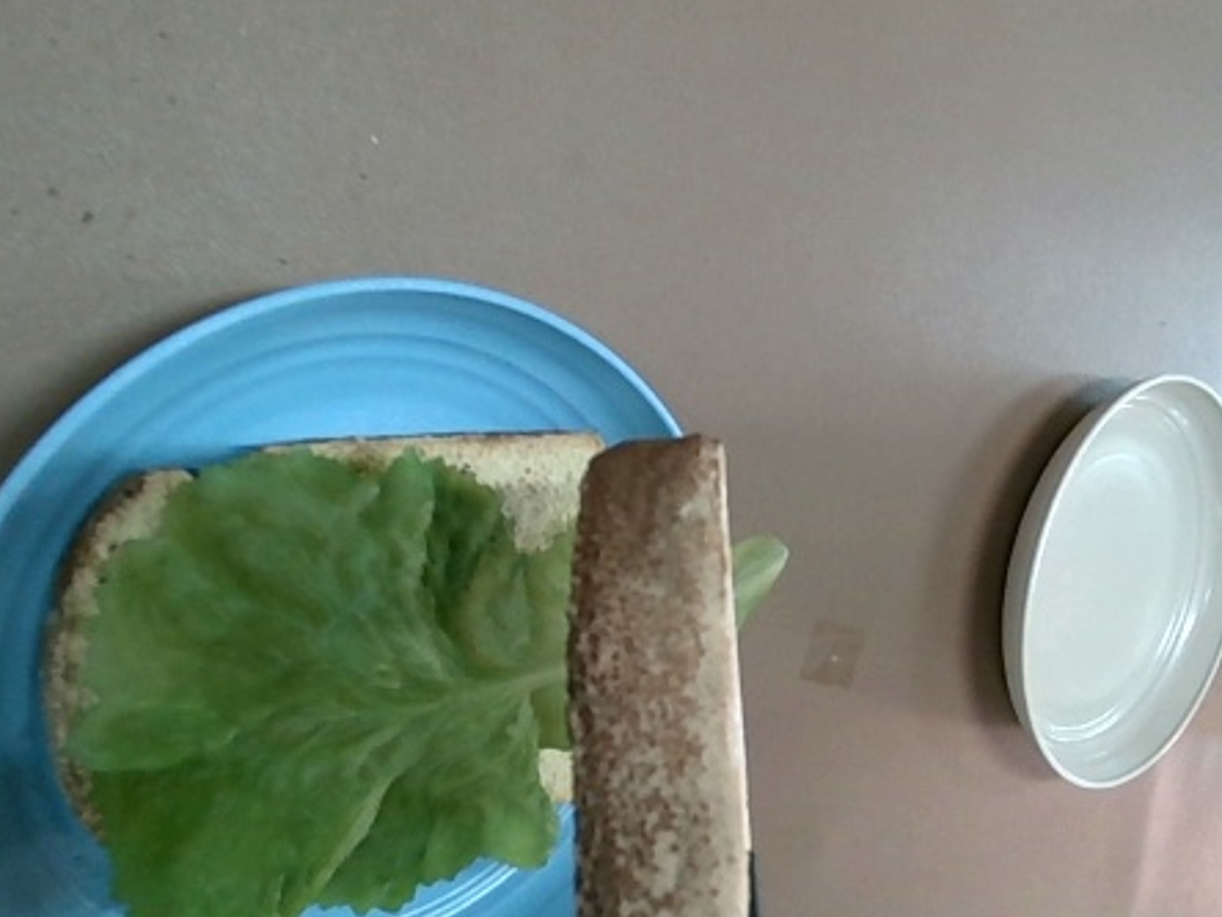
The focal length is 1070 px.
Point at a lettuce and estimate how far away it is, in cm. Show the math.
Location: (323, 667)
Opposite edges: (319, 458), (319, 901)
Size in the image = 901 - 458 = 443 px
Physical size ~ 9.6 cm
Depth = focal length * physical size / size in the image = 1070 * 9.6 / 443 = 23.2 cm
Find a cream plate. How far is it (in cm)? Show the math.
Location: (1124, 582)
Opposite edges: (1091, 787), (1159, 379)
Size in the image = sqrt((1159 - 1091)**2 + (787 - 379)**2) = 414 px
Physical size ~ 19.7 cm
Depth = focal length * physical size / size in the image = 1070 * 19.7 / 414 = 50.9 cm
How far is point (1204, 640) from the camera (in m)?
0.57
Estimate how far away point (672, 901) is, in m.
0.12
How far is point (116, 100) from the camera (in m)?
0.23
